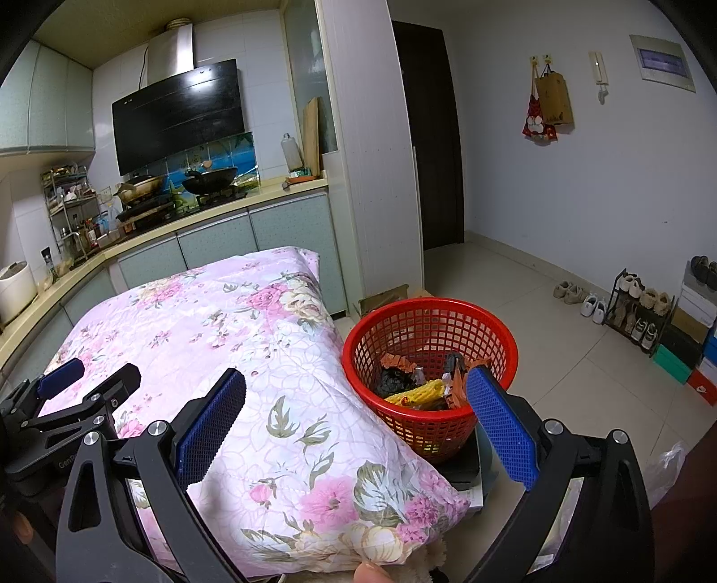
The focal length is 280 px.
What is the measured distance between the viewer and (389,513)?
0.141 metres

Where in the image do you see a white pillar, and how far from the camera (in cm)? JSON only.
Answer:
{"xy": [372, 179], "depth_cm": 101.8}

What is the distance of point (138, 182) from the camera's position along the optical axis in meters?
1.011

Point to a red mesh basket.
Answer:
(430,354)

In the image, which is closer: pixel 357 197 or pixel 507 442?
pixel 507 442

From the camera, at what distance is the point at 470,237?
2377 mm

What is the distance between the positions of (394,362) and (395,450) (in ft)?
0.552

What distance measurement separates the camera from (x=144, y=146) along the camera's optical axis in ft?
3.599

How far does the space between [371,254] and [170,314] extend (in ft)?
2.835

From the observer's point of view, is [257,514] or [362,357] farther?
[362,357]

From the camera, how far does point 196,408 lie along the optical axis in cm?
7.5

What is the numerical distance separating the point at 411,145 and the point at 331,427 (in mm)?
1108

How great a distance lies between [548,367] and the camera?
0.983 m

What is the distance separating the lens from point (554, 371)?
3.128ft

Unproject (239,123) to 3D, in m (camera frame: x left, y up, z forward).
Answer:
(0.682, 1.004, 1.290)

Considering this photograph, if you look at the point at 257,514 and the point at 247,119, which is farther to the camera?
the point at 247,119

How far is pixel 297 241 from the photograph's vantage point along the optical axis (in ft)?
4.240

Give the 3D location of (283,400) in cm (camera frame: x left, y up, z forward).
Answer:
(6.7, -9.7, 23.5)

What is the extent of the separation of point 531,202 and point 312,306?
1.934m
